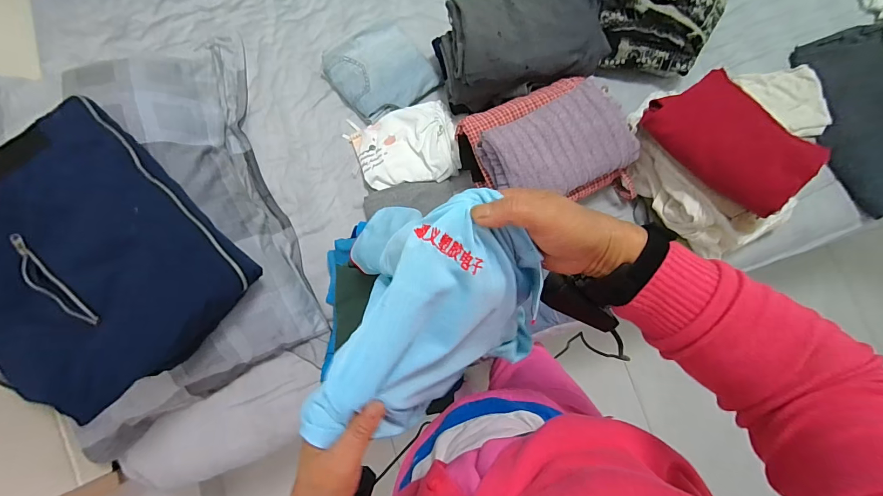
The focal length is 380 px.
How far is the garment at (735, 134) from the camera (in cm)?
60.2
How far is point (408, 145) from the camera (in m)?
0.727
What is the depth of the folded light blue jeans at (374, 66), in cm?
78.9
